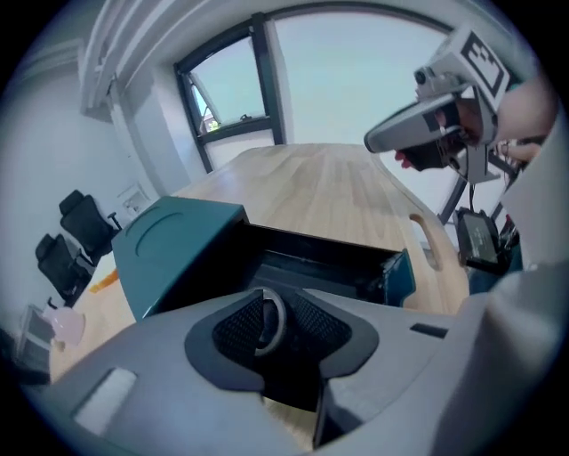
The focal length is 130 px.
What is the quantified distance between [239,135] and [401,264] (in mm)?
1445

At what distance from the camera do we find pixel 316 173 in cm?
36.4

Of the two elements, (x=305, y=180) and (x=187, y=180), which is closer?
(x=305, y=180)

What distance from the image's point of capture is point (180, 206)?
0.584 feet

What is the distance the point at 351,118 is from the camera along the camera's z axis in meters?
0.779

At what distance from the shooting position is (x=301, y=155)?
1.735ft

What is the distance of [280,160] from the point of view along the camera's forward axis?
1.653ft

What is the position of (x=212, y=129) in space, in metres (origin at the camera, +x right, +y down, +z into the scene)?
(-0.845, -1.147, 1.285)

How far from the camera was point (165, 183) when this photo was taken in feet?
4.567

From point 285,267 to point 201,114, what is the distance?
5.990 ft

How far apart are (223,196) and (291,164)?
26.1 centimetres

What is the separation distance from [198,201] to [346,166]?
41.0cm

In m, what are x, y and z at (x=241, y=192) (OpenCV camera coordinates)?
(-0.110, -0.086, 0.332)

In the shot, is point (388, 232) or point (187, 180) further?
point (187, 180)

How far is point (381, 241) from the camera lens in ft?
0.546

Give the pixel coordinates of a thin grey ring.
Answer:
[271,320]

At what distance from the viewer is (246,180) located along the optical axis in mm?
392

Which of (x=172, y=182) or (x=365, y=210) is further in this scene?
(x=172, y=182)
